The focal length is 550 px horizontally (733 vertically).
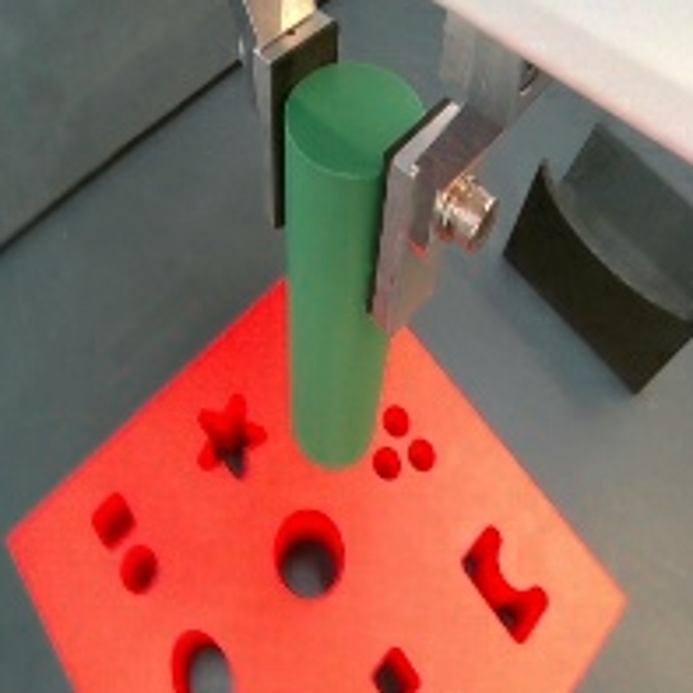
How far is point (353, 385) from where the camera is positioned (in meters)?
0.169

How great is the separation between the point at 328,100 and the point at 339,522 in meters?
0.194

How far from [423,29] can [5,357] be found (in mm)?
401

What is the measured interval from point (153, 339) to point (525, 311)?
26.5 cm

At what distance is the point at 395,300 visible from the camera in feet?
0.442

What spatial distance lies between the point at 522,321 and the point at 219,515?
23.9cm

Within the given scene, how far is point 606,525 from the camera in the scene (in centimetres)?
35.4

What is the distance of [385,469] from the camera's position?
31.9cm

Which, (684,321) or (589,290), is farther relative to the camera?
(589,290)

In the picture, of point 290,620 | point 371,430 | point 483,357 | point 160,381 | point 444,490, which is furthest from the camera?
point 483,357

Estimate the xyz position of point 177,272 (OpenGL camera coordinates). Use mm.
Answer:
(-123, 40, -394)

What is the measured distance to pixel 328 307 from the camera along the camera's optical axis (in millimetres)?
148

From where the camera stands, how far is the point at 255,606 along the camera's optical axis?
0.888 ft

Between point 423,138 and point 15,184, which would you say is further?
point 15,184

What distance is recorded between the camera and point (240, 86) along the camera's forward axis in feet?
1.523

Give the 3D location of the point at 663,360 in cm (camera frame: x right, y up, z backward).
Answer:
(20.0, -0.7, -36.0)

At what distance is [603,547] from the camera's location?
348 mm

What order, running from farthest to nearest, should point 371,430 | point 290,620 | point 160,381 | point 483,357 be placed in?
point 483,357 > point 160,381 > point 290,620 > point 371,430

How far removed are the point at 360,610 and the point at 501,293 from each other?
0.214m

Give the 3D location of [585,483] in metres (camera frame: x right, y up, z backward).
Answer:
(0.153, -0.066, -0.363)

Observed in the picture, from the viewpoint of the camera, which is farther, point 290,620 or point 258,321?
point 258,321

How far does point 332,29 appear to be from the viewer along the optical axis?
5.42 inches

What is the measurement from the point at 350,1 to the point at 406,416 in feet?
1.101
